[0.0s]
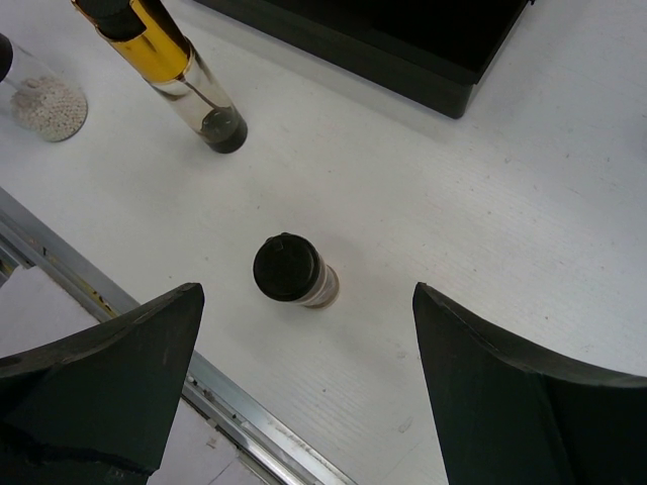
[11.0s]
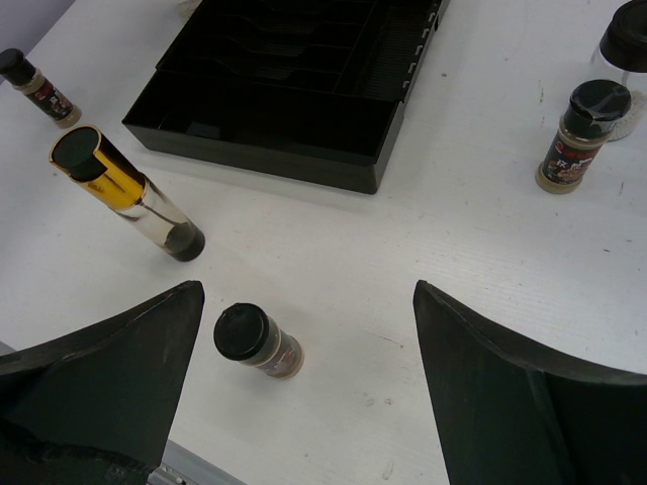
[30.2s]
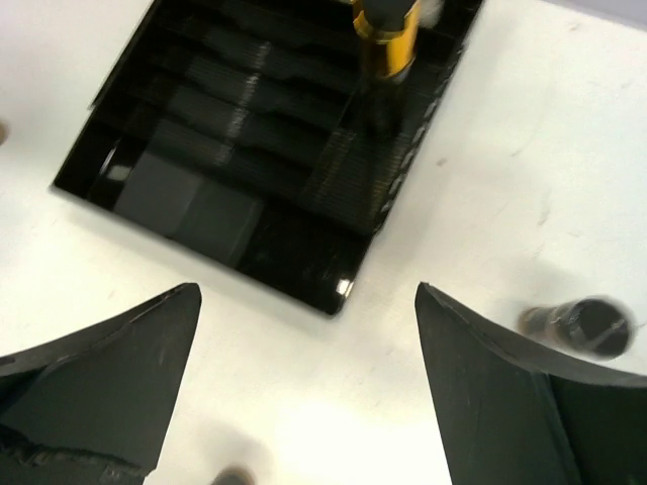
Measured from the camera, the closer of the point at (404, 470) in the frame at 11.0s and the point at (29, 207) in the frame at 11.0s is the point at (404, 470) in the frame at 11.0s.
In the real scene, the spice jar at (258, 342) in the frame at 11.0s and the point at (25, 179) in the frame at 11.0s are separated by 49.5 cm, point to point.
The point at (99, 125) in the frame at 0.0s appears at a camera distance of 40.9 cm.
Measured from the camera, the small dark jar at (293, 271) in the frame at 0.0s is 23.5 cm away.
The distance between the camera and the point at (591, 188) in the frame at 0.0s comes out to 31.6 cm.
